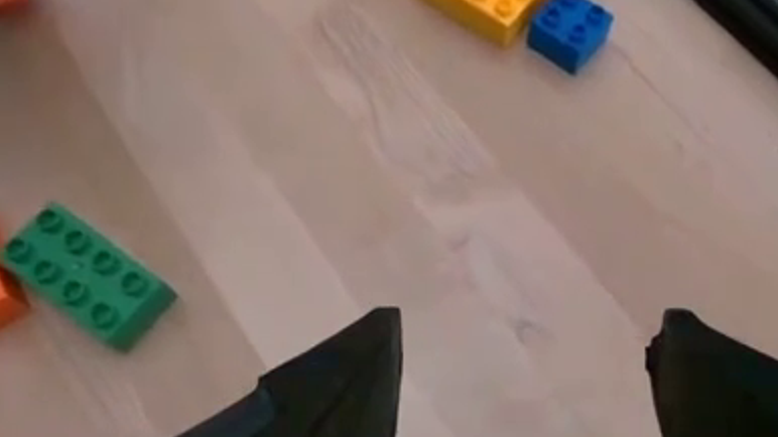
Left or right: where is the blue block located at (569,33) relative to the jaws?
For the blue block located at (569,33), it's right.
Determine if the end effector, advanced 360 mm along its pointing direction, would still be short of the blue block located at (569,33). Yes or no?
No
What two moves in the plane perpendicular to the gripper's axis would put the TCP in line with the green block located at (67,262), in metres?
Shift 0.174 m to the left and 0.054 m down.
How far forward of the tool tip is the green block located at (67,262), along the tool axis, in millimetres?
Around 147 mm to go.
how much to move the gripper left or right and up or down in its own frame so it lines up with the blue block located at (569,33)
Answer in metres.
In the tool frame, pointing the fingers straight at the blue block located at (569,33) calls for a shift of 0.041 m to the right and 0.029 m up.
